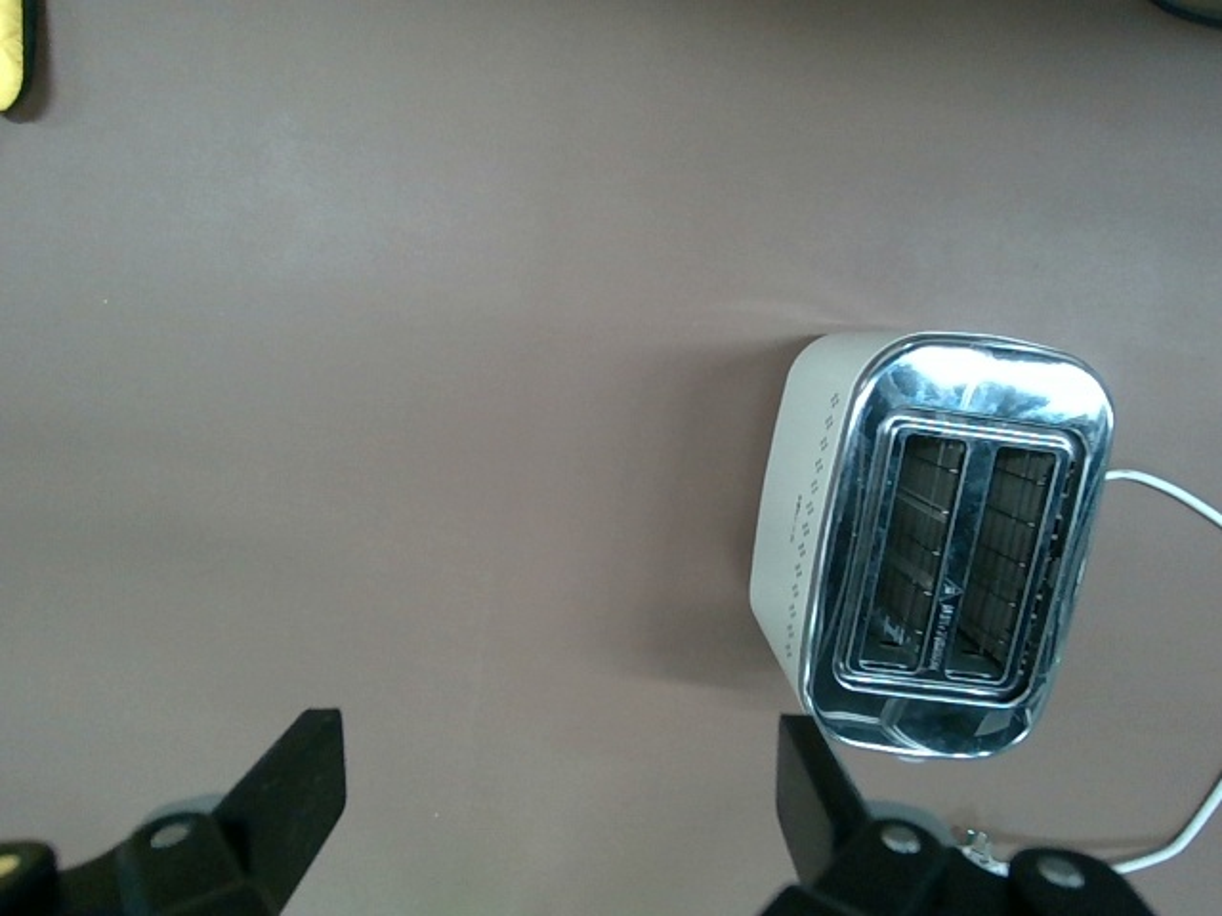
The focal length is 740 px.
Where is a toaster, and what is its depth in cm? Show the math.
Position in the image: (940, 458)
Edges: (880, 749), (963, 334)
Apparent size = sqrt((963 - 880)^2 + (749 - 334)^2) = 423 px
True size: about 24.4 cm
Distance = focal length * true size / apparent size = 740 * 24.4 / 423 = 42.7 cm
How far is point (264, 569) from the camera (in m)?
0.594
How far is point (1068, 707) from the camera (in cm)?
63.0
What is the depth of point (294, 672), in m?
0.610
